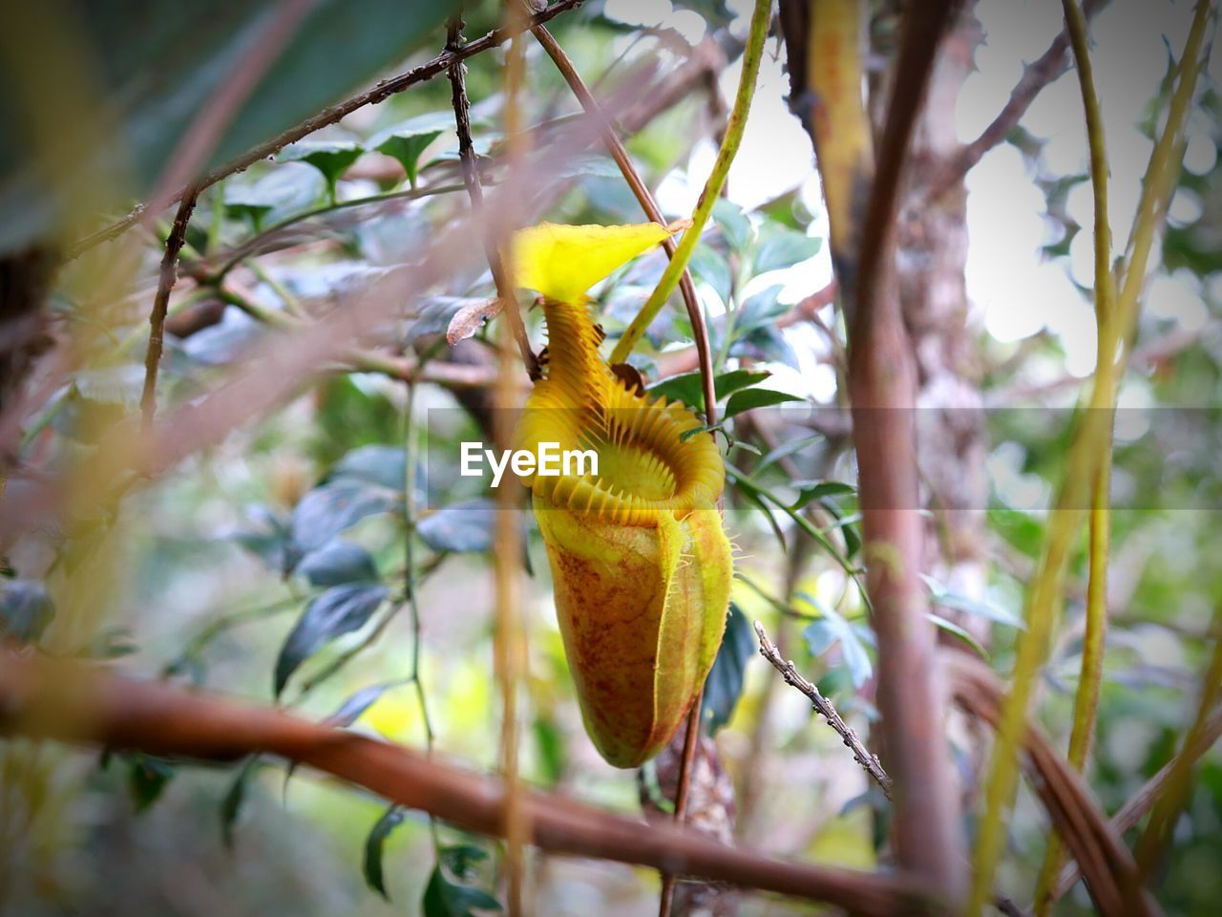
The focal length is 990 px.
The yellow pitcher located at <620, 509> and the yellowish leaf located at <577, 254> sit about 7 cm from each other.
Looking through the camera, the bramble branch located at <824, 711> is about 24 cm away.
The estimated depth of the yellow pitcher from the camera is 27 cm.
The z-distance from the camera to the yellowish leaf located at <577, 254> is 26 cm.
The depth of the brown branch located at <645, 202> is 27 cm.
